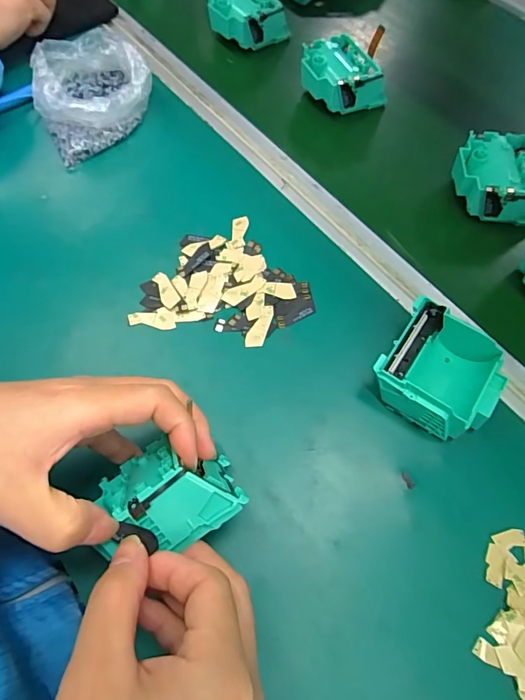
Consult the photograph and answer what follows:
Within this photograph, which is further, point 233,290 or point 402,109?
point 402,109

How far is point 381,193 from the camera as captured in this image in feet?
1.39

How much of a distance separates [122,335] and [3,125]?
28.3 centimetres

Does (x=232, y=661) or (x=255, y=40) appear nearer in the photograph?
(x=232, y=661)

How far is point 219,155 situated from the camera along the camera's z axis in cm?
43.1

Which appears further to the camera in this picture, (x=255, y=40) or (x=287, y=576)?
(x=255, y=40)

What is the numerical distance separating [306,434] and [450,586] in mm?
126

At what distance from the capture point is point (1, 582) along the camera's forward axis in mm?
261

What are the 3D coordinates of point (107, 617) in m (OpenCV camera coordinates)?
(-0.060, 0.104, 0.172)

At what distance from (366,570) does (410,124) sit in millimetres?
438

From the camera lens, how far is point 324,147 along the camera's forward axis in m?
0.46

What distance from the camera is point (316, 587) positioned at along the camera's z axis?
270 millimetres

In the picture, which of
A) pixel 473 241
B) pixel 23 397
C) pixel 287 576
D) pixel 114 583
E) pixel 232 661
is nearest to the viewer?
pixel 232 661

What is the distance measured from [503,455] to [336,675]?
0.18 m

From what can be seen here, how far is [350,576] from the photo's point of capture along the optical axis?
0.27m

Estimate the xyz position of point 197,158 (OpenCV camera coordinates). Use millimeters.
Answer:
(-63, -185, 428)

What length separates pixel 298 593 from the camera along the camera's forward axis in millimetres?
267

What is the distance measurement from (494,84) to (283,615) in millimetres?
571

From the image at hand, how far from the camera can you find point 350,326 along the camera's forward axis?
1.136 feet

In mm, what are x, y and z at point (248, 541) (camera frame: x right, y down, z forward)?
(-9, 120, 279)

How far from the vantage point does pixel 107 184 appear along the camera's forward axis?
41.8 centimetres

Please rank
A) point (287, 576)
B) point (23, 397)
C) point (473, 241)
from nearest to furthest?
point (23, 397) < point (287, 576) < point (473, 241)

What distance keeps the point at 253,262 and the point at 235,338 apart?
0.07m
